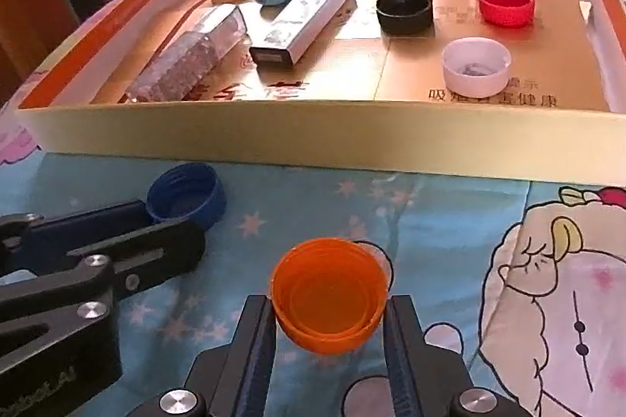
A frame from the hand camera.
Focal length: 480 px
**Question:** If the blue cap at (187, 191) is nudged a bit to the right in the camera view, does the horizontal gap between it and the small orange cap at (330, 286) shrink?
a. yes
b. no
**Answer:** a.

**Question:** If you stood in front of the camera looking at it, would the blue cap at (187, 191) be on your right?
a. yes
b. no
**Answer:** a.

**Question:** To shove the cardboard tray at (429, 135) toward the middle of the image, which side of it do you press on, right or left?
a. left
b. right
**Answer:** b.

